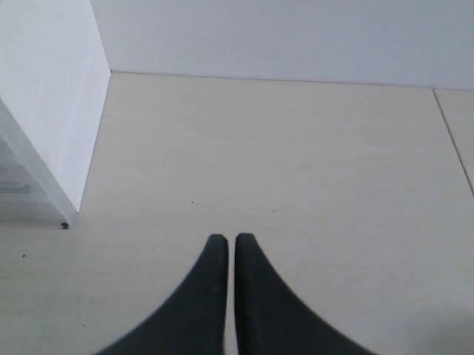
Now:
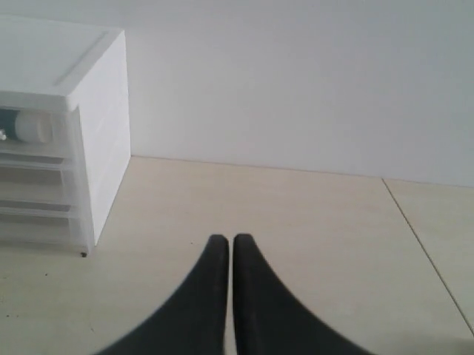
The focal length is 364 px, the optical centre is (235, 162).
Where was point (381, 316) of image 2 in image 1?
[413, 291]
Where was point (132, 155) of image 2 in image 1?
[113, 72]
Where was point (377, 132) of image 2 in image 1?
[440, 33]
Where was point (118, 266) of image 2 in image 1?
[107, 240]
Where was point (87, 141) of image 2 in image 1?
[24, 116]
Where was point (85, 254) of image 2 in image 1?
[67, 225]
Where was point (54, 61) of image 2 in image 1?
out of view
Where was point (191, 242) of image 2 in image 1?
[191, 200]
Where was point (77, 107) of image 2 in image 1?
out of view
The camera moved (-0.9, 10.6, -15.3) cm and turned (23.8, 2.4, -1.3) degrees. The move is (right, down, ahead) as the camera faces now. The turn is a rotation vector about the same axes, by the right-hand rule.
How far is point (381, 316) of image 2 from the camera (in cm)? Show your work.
In image 1: (413, 291)
Lens distortion: small
Without the rotation = (413, 291) rotated by (-23.8, -2.4, 1.3) degrees = (437, 505)
Disparity in y = 505 − 316 = 189 px
Pixels from centre = 505 − 162 = 343 px
Depth = (focal length × move down − pixels from centre × move ahead) / disparity = (364 × 10.6 − 343 × (-15.3)) / 189 = (3858.4 − (-5247.9)) / 189 = 9106.3 / 189 = 48.2 cm
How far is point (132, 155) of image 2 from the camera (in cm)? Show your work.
In image 1: (113, 72)
Lens distortion: small
Without the rotation = (113, 72) rotated by (-23.8, -2.4, 1.3) degrees = (98, 222)
Disparity in y = 222 − 155 = 67 px
Pixels from centre = 222 − 162 = 60 px
Depth = (focal length × move down − pixels from centre × move ahead) / disparity = (364 × 10.6 − 60 × (-15.3)) / 67 = (3858.4 − (-918)) / 67 = 4776.4 / 67 = 71.3 cm
